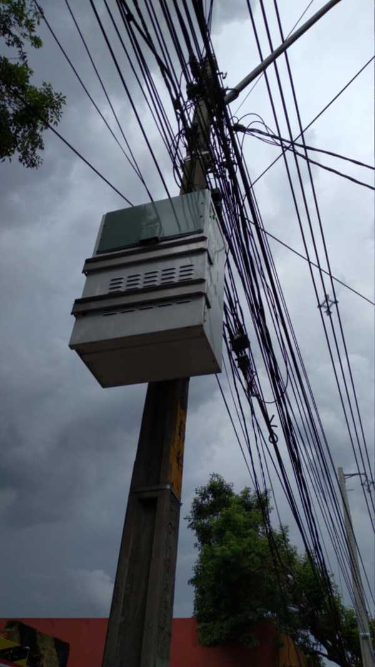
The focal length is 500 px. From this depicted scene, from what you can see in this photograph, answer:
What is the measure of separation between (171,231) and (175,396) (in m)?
0.77

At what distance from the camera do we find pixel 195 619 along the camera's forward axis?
10234mm

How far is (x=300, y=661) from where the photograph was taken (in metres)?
10.5

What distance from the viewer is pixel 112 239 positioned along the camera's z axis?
2.40 metres

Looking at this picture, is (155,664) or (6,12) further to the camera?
(6,12)

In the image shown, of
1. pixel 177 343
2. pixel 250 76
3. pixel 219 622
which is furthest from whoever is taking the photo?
pixel 219 622

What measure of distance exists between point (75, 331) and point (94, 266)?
1.18 ft

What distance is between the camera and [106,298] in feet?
7.00

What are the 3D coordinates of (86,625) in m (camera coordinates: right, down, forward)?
(-2.14, 6.19, 10.54)

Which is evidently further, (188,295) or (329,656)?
(329,656)

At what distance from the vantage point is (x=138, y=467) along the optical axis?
82.5 inches

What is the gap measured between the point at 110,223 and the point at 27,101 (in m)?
1.93

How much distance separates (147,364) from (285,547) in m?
10.1

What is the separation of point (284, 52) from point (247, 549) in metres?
8.96

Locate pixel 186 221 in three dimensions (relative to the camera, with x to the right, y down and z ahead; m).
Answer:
(0.00, -0.53, 2.35)

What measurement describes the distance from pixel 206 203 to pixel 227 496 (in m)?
10.6

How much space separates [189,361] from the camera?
2135 mm

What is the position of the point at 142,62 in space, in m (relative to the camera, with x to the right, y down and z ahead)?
(-0.26, -1.54, 2.83)

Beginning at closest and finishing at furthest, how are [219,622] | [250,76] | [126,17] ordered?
[126,17] → [250,76] → [219,622]

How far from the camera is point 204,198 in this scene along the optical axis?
2461 millimetres

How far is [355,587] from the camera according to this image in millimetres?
8852

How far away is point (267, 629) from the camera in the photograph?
1015 centimetres

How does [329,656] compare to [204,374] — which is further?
[329,656]
